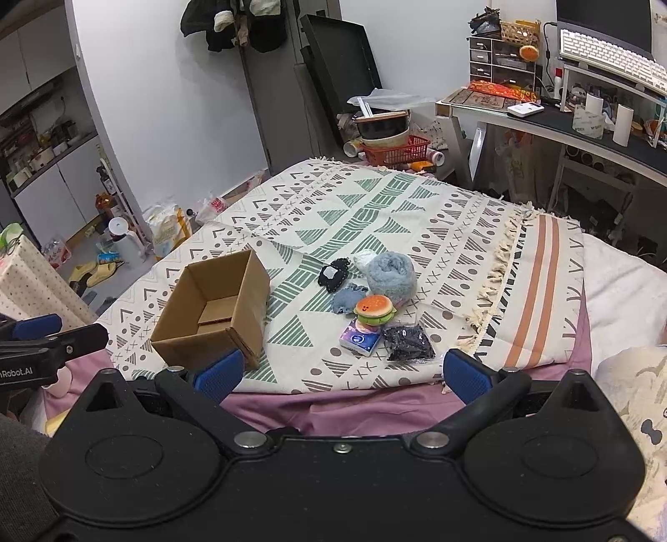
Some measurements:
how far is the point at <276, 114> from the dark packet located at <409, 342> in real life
168.9 centimeters
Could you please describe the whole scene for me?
The view looks over black robot arms towards a bed with a patterned, fringed cover, where a cardboard box and a small group of soft and packaged items are lying. Behind the bed is a desk with a white keyboard and a monitor, and a kitchen area can be seen through an opening on the left.
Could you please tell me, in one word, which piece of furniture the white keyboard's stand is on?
Desk
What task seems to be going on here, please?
The robot seems to be getting ready to put the small items on the bed into the box.
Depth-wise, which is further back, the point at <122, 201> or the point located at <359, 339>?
The point at <122, 201>
